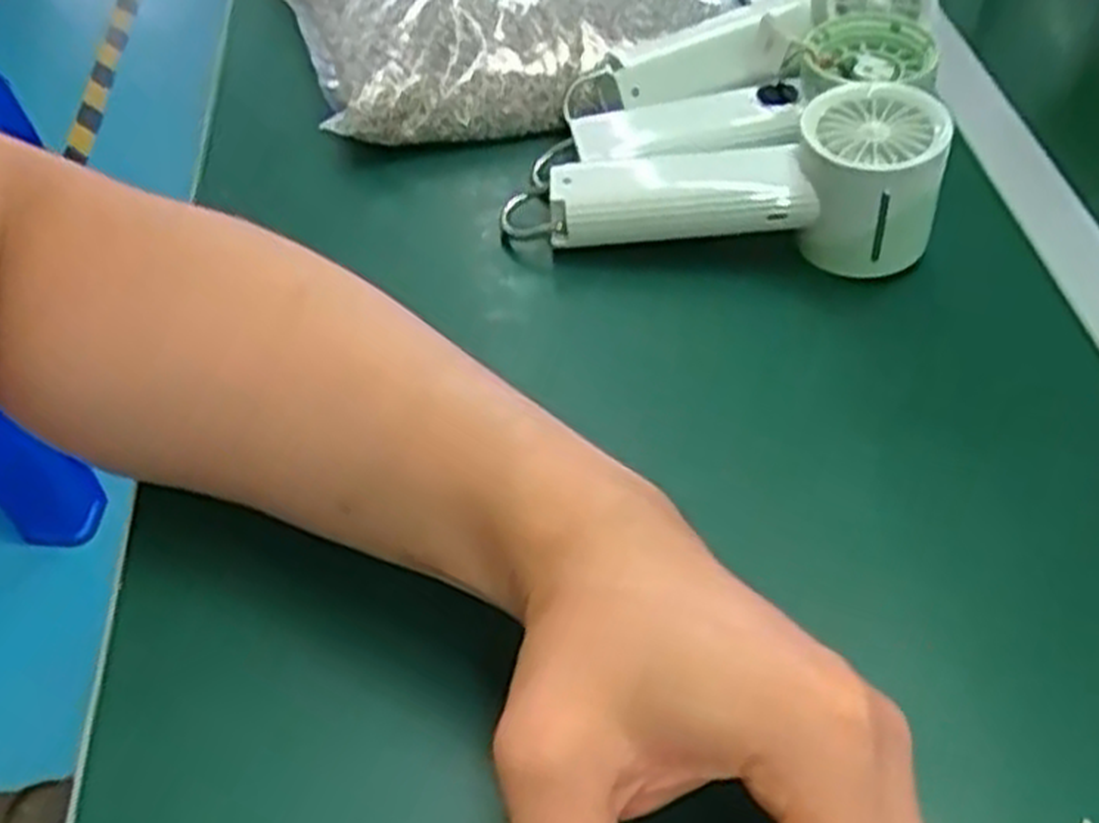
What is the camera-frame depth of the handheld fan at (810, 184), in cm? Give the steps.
Opposite edges: (510, 198), (928, 241)
Real span across the view ≈ 18.5 cm
Span in pixels = √((928 - 510)² + (241 - 198)²) = 420 px
Focal length ≈ 1000 px
Depth = focal length × real span / span in pixels = 1000 × 18.5 / 420 = 44.0 cm
